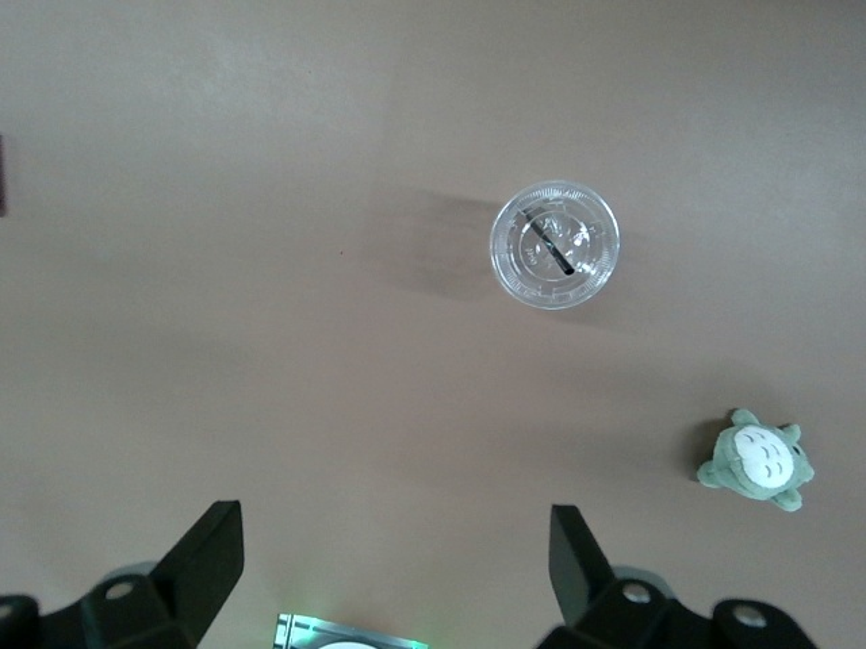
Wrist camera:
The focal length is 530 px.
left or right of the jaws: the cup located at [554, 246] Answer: right
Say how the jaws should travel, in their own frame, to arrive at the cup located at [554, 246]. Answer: right by 10.4 centimeters, then up by 9.3 centimeters, then forward by 25.0 centimeters
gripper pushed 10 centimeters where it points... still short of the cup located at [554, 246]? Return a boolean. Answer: true
